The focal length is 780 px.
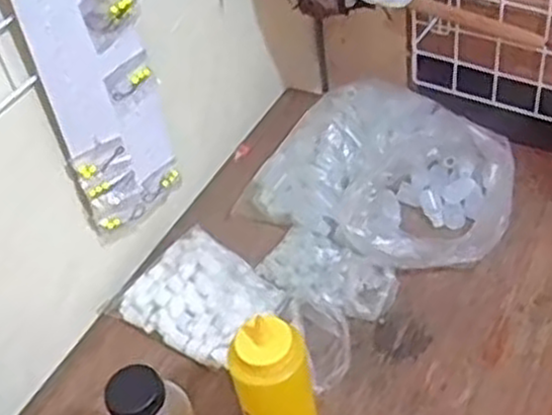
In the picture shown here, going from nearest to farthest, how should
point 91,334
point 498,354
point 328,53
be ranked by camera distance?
1. point 498,354
2. point 91,334
3. point 328,53

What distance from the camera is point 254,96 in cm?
100.3

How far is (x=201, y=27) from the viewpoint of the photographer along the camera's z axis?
86.1cm

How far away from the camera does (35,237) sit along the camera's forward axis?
2.495ft

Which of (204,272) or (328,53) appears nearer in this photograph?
(204,272)

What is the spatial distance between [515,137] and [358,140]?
26.5 cm

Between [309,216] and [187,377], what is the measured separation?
0.215 m

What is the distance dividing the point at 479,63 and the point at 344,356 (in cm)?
42.5

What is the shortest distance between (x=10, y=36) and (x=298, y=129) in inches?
14.45

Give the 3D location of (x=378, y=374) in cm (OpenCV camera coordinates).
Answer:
(10.2, 16.3, 76.3)

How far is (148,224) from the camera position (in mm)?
870

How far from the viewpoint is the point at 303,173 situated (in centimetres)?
87.8

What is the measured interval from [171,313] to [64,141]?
211mm

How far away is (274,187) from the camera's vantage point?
89.4 cm

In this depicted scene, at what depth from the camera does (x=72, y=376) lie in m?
0.803

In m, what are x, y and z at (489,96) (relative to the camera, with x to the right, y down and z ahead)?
(0.281, -0.145, 0.990)

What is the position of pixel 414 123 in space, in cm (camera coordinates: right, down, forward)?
(17.0, -10.3, 93.9)

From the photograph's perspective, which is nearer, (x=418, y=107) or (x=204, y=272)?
(x=204, y=272)

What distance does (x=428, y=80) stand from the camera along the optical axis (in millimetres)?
1020

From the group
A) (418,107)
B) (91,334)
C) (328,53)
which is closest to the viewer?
(91,334)

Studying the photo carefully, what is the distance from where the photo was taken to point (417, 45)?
0.990 meters

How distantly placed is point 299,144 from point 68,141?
27.2 cm
